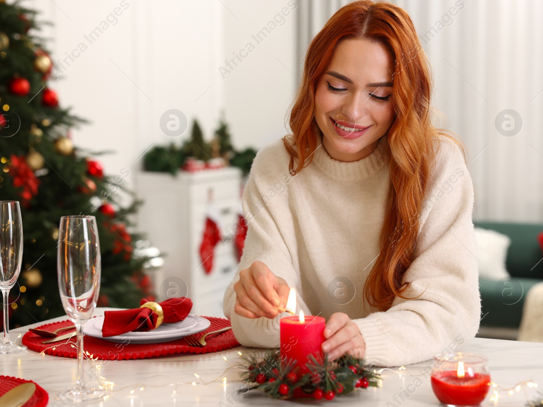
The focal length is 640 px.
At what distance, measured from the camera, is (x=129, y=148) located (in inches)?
180

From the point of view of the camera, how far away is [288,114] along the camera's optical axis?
1712mm

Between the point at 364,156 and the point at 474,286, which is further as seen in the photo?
the point at 364,156

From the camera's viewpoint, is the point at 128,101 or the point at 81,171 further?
the point at 128,101

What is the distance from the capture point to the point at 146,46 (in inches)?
184

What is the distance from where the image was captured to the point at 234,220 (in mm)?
5049

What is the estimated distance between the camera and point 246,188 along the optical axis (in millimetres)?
1646

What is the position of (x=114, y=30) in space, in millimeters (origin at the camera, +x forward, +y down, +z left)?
(4363, -1191, 1079)

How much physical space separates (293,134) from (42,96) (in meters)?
1.49

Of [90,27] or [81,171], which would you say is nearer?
[81,171]

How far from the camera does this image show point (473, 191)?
4.72 feet

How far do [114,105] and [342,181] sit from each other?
10.2 ft

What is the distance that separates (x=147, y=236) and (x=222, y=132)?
3.62 ft

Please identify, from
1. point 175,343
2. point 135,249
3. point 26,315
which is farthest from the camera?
point 135,249

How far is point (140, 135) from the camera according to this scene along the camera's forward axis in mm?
4674

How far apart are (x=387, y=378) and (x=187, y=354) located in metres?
0.37

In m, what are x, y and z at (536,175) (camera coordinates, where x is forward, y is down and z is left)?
(4.61, -0.20, -1.90)

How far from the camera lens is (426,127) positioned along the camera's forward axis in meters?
1.52

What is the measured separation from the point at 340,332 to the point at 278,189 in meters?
0.63

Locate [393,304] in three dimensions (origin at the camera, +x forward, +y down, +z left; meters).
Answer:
(1.35, 0.21, -0.26)

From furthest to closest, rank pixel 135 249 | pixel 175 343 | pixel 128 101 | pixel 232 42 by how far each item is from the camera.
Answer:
pixel 232 42
pixel 128 101
pixel 135 249
pixel 175 343

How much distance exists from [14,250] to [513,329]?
328cm

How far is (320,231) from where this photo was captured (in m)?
1.61
